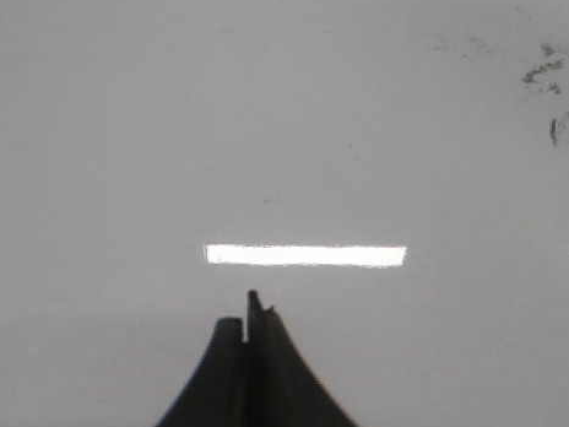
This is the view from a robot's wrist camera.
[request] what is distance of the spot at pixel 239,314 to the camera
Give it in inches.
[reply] Somewhere near 13 inches.
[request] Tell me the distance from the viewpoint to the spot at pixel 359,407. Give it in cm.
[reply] Close to 32 centimetres.
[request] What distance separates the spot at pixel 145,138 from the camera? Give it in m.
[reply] Around 0.34 metres.
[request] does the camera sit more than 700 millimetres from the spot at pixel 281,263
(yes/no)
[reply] No.
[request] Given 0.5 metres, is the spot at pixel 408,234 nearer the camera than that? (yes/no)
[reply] Yes.
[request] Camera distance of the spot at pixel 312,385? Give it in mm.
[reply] It's roughly 87 millimetres from the lens.
